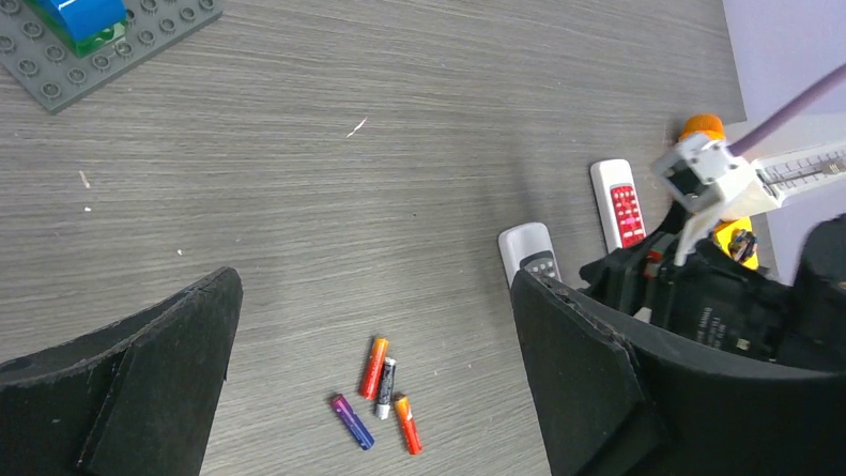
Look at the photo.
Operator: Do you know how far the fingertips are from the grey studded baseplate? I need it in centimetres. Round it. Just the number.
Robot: 26
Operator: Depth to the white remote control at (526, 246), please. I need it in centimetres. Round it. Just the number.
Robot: 43
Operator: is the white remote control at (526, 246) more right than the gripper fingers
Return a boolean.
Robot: true
